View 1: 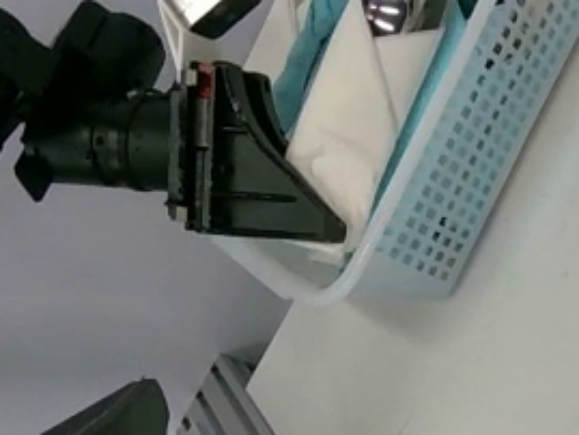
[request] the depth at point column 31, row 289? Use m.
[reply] 0.718m
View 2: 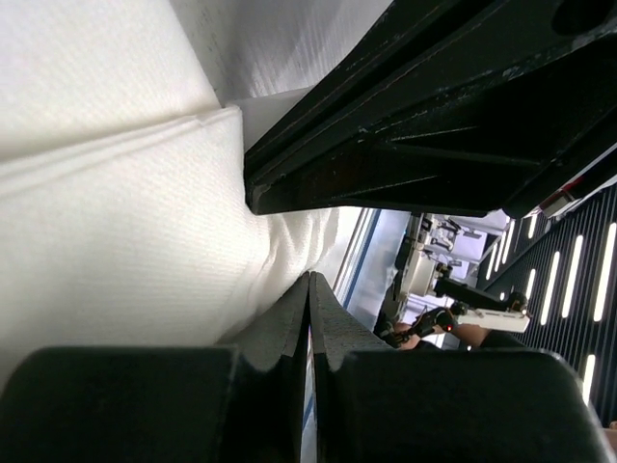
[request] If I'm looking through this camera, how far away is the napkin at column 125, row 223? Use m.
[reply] 0.073m
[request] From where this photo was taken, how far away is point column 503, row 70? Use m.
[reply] 0.077m
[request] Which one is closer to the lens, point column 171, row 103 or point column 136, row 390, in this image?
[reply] point column 136, row 390
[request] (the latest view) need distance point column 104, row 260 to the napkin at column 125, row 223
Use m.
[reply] 0.008m
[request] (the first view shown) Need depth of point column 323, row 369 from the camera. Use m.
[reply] 0.651m
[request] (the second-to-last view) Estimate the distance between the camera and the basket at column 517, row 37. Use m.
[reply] 0.505m
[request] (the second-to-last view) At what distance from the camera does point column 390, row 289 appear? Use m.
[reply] 0.513m
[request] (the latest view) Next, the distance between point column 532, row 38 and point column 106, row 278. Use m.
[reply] 0.095m
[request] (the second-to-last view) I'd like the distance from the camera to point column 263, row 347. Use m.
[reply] 0.819m
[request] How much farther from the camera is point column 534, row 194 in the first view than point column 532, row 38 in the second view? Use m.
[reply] 0.455m
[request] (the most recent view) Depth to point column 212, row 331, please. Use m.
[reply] 0.111m
